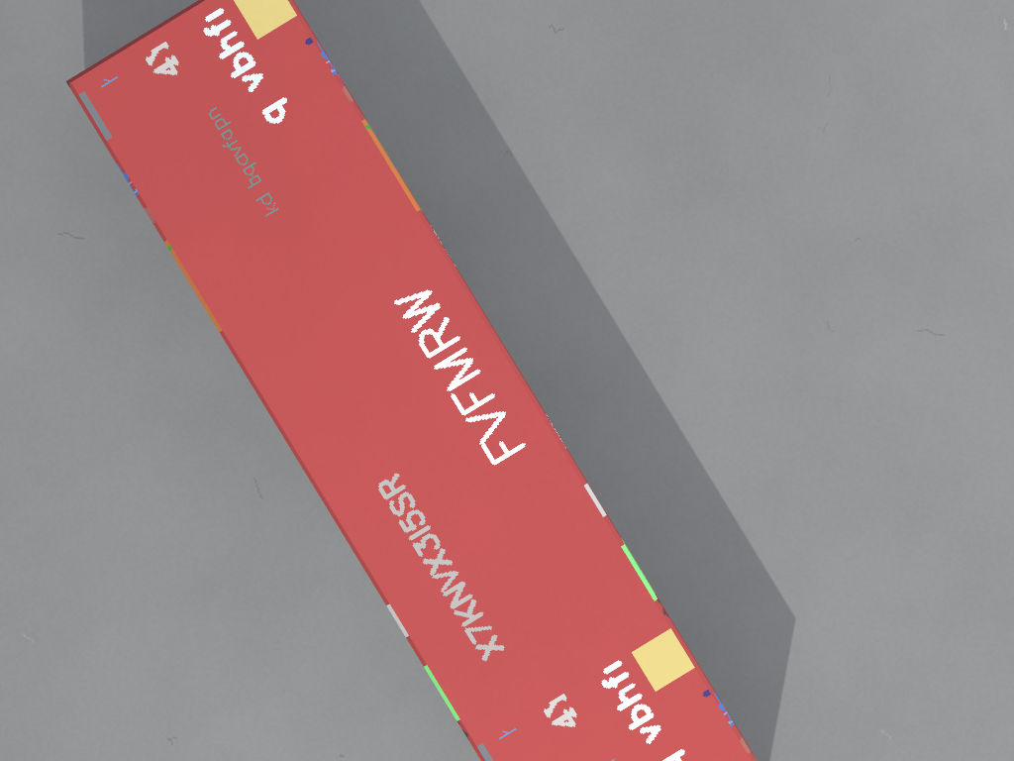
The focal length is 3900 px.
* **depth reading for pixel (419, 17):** 81 centimeters.
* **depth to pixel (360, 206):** 78 centimeters.
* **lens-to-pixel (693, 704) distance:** 78 centimeters.
